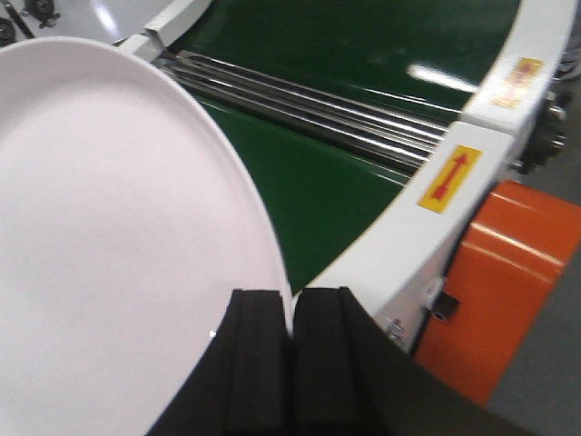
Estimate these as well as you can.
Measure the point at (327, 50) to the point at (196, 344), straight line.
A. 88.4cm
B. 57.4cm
B
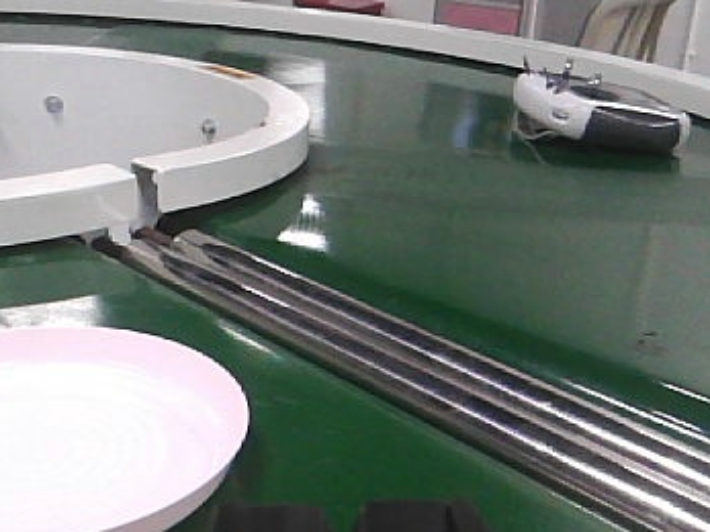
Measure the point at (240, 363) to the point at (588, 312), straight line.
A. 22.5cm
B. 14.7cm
A
